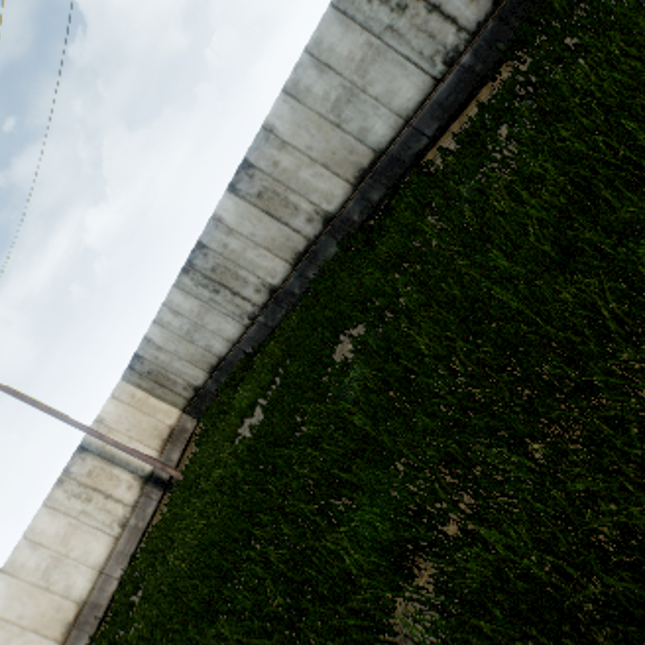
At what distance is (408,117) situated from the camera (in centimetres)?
1482

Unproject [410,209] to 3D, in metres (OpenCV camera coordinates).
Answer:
(1.80, -2.32, 12.79)

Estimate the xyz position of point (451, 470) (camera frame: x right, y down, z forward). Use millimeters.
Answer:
(1282, 1471, 6250)

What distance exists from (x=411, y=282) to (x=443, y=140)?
20.4 ft

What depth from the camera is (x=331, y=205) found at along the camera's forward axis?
1726cm

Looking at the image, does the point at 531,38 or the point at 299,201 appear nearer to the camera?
the point at 531,38

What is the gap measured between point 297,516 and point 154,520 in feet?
54.0

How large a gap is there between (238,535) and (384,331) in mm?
4899

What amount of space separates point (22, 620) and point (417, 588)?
64.3 ft

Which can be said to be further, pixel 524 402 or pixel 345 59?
pixel 345 59

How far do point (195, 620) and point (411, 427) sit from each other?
20.5 ft

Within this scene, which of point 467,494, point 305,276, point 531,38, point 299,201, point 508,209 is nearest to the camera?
point 467,494

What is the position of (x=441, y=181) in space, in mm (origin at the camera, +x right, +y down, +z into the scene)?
(2284, -2695, 11935)

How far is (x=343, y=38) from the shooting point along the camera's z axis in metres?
13.9

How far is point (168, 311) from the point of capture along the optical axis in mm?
22457

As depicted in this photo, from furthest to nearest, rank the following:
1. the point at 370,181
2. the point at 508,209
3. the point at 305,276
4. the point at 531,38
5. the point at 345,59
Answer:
the point at 305,276, the point at 370,181, the point at 345,59, the point at 531,38, the point at 508,209

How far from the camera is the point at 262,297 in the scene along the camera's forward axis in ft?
67.8

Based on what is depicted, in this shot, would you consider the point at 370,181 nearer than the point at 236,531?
No

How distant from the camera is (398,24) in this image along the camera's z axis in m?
13.4

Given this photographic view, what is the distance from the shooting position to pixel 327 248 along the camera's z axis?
60.3 feet

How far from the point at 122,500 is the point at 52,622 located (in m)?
4.53

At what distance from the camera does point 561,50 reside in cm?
996

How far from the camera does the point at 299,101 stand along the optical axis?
15277 millimetres
